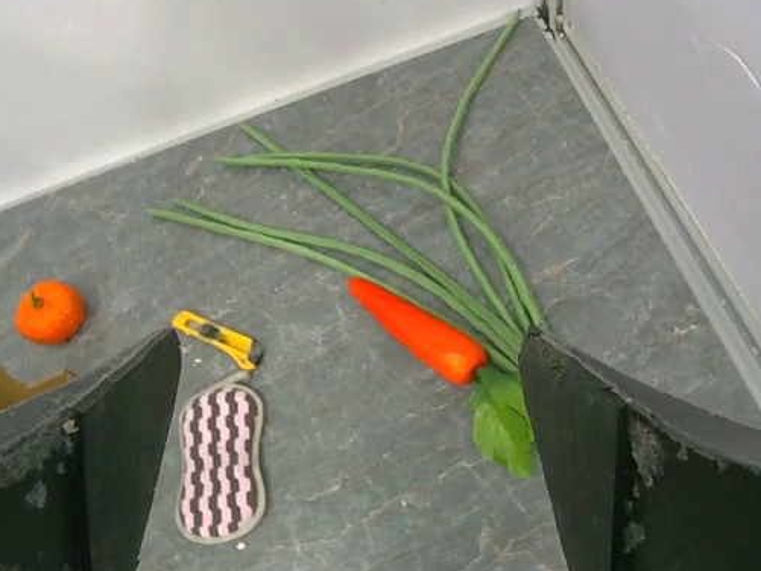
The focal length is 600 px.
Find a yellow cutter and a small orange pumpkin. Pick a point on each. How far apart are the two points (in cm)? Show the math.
Yellow cutter: pixel (240, 347), depth ~ 64.2 cm
Small orange pumpkin: pixel (50, 313), depth ~ 69.0 cm
Gap across the image ~ 23.5 cm
Depth gap = 69.0 - 64.2 = 4.8 cm
Straight-line distance = sqrt(gap across the image**2 + depth gap**2) = sqrt(23.5**2 + 4.8**2) = 24.0 cm
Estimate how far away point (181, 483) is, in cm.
59.2
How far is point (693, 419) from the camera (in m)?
0.090
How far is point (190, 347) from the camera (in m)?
0.668
